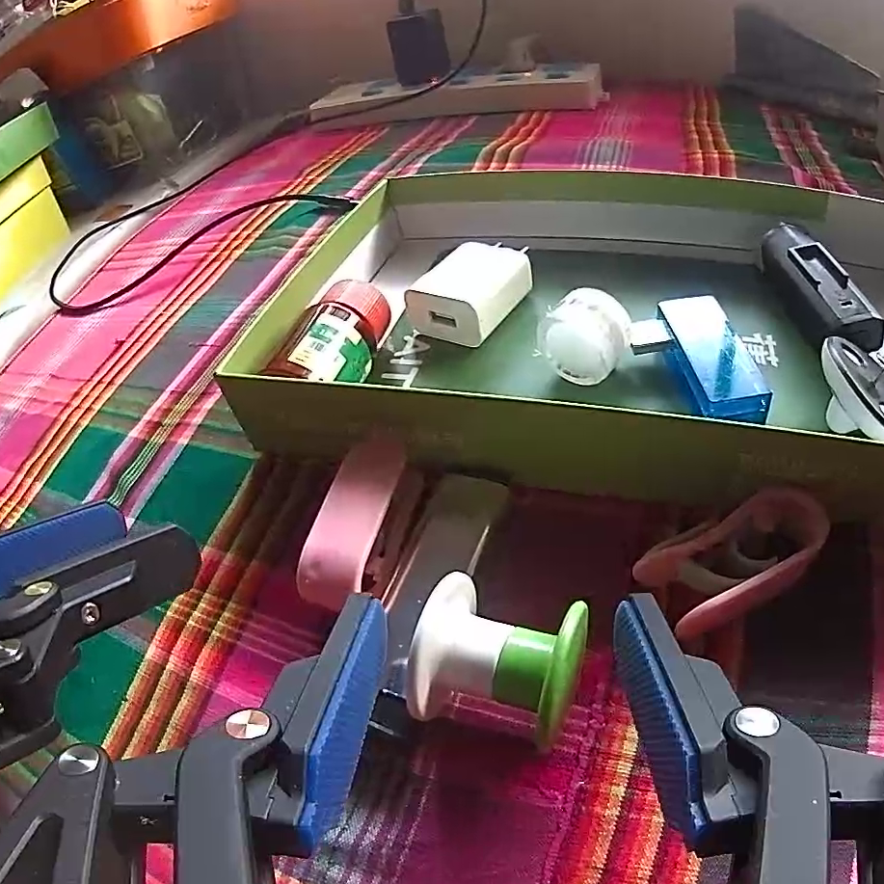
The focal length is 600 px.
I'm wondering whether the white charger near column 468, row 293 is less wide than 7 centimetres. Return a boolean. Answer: True
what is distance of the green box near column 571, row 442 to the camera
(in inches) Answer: 5.8 inches
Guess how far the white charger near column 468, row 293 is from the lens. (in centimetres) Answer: 20.1 centimetres
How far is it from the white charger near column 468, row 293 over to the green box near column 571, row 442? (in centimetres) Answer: 8.0 centimetres
